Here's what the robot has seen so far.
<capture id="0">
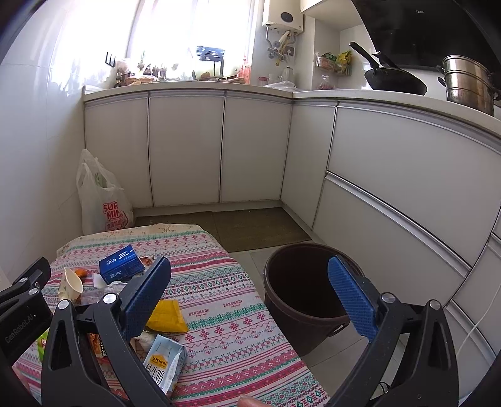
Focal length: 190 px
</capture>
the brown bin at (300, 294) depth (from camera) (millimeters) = 568
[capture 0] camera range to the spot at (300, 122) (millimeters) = 967
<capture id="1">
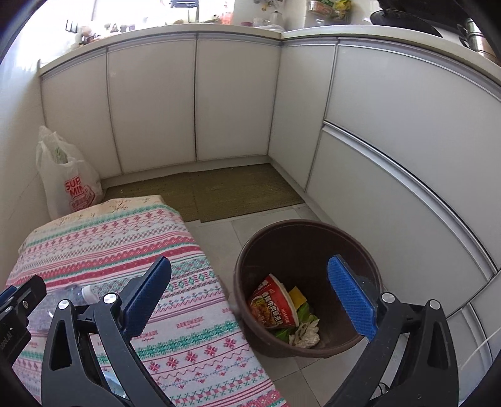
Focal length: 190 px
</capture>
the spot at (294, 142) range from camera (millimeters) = 806
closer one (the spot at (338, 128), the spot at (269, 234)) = spot at (269, 234)
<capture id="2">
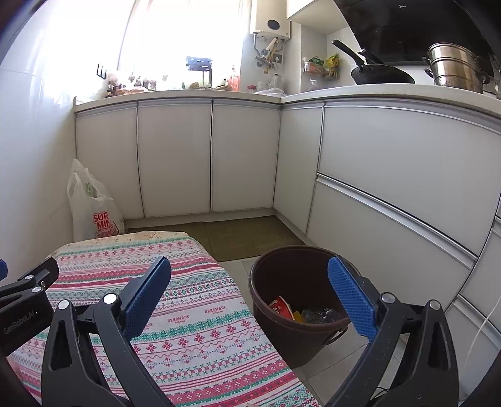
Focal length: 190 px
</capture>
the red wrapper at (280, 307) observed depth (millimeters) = 458
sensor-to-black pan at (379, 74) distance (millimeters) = 536
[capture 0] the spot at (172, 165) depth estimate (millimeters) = 959
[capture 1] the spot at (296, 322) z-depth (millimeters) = 353
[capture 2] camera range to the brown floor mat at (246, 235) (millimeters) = 1065
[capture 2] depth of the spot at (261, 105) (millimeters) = 985
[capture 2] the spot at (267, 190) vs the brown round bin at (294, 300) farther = spot at (267, 190)
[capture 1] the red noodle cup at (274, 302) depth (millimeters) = 374
